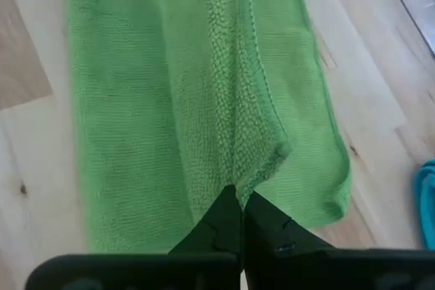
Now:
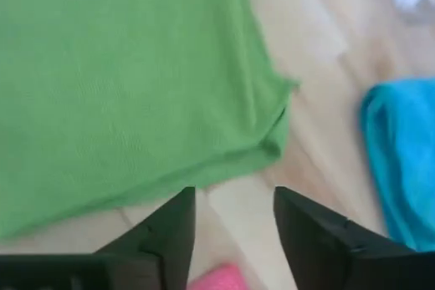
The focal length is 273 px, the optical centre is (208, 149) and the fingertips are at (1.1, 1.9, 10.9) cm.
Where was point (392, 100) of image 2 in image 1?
out of view
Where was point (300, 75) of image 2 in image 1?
[362, 145]
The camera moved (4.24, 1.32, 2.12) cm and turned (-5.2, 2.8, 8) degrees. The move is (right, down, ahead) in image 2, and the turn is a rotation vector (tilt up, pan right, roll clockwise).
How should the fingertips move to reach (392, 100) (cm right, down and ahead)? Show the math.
In image 1: out of view, so can't triangulate
Estimated depth ≈ 19.6 cm
Right of the camera ≈ 13.4 cm
Down from the camera ≈ -3.5 cm
Offset = (right, down, depth) − fingertips = (13.4, -3.5, 19.6) − (1.1, 1.9, 10.9) = (12.3, -5.4, 8.7) cm
Between the fingers? no
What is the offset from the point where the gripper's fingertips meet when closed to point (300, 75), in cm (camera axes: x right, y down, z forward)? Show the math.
In image 1: (362, 145)
Lens distortion: small
Corrected for the turn = (362, 145) rotated by (5.2, -2.8, -8) degrees = (342, 100)
Parallax in x = 342 − 300 = 42 px
Pixels from centre = 342 − 208 = 134 px
Depth = (focal length × move right − pixels from centre × move ahead) / parallax = (273 × 4.24 − 134 × 2.12) / 42 = (1157.52 − 284.08) / 42 = 873.44 / 42 = 20.8 cm
Right of the camera = (x − centre x) × depth / focal length = (300 − 208) × 20.8 / 273 = 7.0 cm
Down from the camera = (y − centre y) × depth / focal length = (75 − 149) × 20.8 / 273 = -5.6 cm
Offset = (right, down, depth) − fingertips = (7.0, -5.6, 20.8) − (1.1, 1.9, 10.9) = (5.9, -7.5, 9.9) cm
Between the fingers? no
